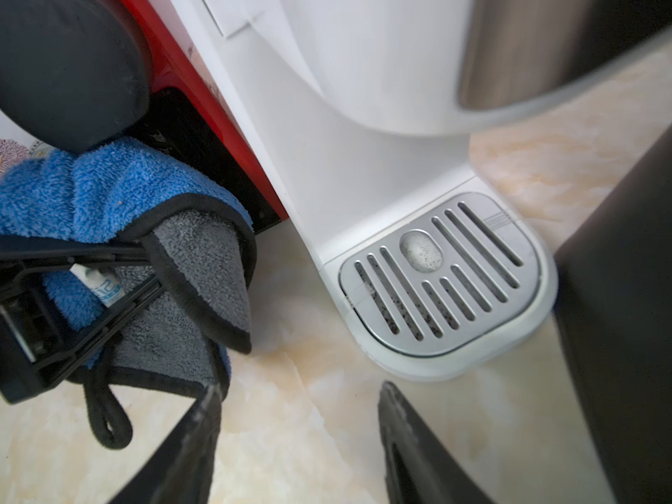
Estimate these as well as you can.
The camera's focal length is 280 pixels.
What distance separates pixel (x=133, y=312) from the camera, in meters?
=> Around 0.124 m.
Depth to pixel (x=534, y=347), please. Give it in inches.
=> Around 6.6 in.
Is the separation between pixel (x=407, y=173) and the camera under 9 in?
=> Yes.
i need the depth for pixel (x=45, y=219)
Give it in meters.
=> Around 0.106 m.
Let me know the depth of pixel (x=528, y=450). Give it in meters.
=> Around 0.150 m.
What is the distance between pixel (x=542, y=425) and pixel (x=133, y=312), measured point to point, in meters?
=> Around 0.202 m.
